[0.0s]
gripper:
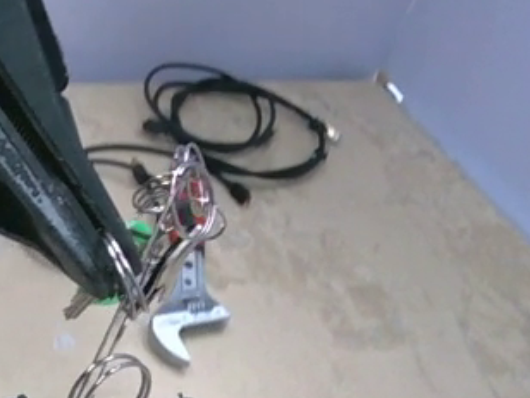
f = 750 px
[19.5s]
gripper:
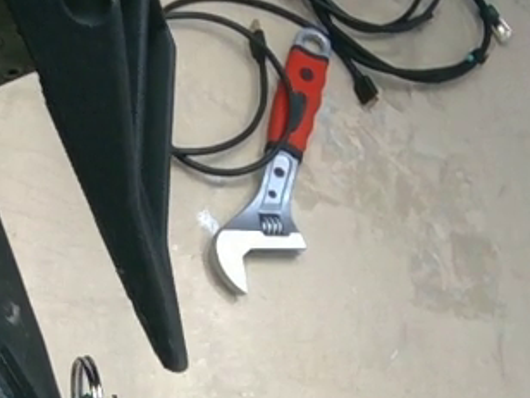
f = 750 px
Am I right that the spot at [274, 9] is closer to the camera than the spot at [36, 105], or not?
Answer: No
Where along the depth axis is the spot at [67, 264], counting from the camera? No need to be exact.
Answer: About 19 inches
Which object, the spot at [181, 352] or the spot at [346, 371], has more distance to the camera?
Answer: The spot at [346, 371]
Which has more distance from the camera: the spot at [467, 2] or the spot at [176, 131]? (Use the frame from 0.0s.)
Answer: The spot at [467, 2]
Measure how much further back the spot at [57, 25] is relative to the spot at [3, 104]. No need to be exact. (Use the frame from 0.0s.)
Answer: About 24 inches
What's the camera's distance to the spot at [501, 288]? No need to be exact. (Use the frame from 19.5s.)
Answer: About 25 inches
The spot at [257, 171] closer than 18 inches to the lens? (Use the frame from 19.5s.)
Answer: No
